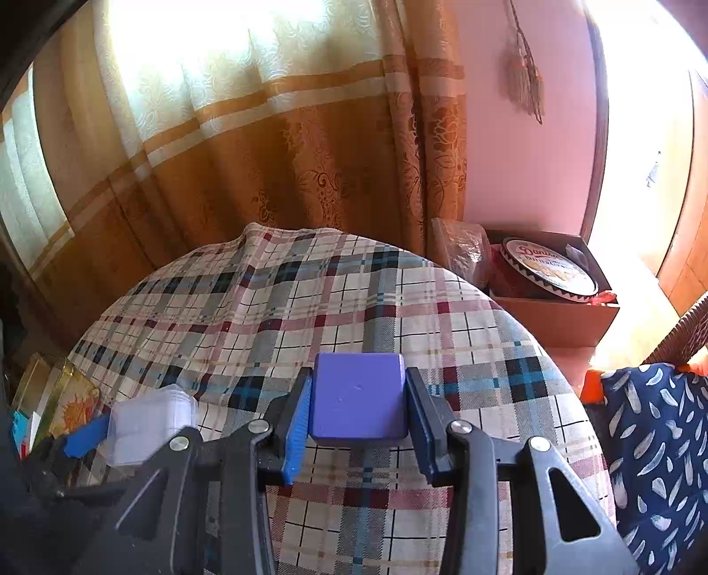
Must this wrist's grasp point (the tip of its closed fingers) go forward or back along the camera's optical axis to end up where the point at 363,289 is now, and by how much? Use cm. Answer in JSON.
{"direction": "forward", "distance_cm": 6.1}

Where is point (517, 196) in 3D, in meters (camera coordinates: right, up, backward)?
(0.410, 0.279, -0.569)

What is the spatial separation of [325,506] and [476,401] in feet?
0.292

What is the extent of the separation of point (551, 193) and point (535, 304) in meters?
0.380

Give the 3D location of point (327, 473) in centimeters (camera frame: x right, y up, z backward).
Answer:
(-1.4, -8.2, -11.4)

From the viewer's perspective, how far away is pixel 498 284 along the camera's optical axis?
50.5 centimetres

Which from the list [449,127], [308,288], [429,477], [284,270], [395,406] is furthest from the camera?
[449,127]

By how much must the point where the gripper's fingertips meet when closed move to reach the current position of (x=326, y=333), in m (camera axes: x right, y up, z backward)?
(-0.021, 0.018, -0.045)

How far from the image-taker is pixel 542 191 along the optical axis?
553 millimetres

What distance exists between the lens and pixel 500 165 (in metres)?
0.519

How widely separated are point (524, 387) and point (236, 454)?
0.129m

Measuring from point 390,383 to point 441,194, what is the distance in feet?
1.361

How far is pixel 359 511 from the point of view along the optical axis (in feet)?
0.316

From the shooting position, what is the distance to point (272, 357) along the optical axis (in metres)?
0.172

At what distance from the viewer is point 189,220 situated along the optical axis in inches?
19.92

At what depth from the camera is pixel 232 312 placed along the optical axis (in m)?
0.205

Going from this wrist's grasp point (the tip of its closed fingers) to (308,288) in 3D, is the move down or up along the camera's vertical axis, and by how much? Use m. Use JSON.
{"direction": "up", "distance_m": 0.049}

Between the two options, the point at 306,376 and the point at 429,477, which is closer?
the point at 429,477

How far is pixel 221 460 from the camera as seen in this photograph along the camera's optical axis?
64mm

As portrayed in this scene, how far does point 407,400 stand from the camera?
103 millimetres

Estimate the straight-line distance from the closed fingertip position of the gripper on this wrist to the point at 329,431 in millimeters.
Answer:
37

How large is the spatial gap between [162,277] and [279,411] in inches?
11.81

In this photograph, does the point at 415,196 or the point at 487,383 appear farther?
the point at 415,196

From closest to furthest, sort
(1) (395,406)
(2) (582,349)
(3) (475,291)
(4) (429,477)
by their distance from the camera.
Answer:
1. (4) (429,477)
2. (1) (395,406)
3. (3) (475,291)
4. (2) (582,349)

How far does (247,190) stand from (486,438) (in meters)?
0.558

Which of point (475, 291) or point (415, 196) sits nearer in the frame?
point (475, 291)

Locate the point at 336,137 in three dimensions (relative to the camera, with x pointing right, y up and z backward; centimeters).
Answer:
(-3.9, 31.5, -44.1)
